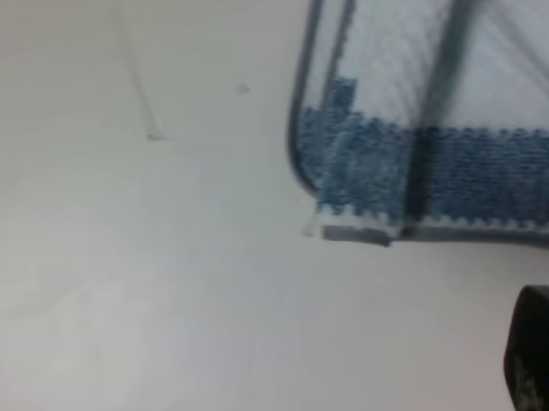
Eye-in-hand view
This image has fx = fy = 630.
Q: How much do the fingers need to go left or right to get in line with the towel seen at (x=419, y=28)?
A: right by 8.1 cm
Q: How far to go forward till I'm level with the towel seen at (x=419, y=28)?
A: 17.3 cm
